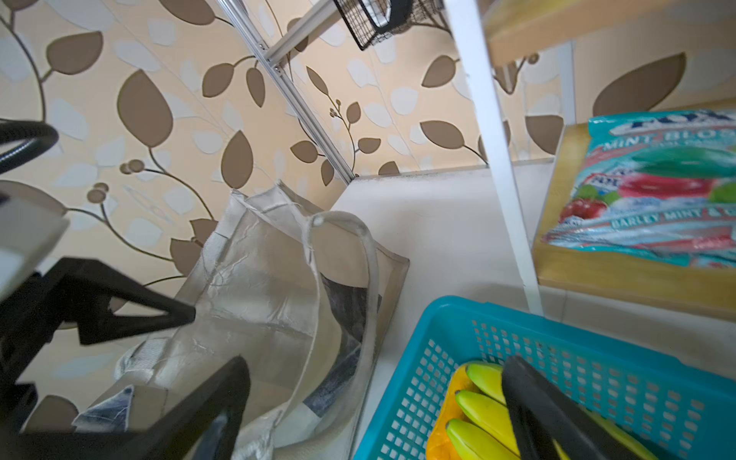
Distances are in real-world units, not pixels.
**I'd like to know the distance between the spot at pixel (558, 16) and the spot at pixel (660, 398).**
25.9 cm.

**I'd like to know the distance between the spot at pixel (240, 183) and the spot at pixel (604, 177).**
78.1 cm.

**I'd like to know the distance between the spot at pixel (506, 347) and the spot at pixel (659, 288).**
14.8 cm.

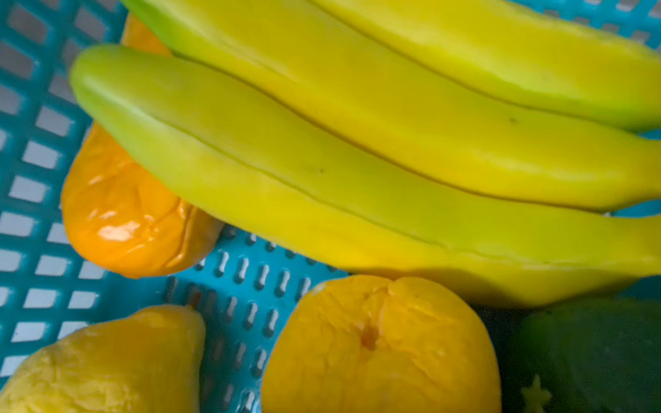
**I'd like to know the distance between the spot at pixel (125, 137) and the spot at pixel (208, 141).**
2.0 cm.

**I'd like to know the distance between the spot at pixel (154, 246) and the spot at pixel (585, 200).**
13.1 cm.

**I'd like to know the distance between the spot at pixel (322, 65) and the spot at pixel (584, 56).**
7.7 cm.

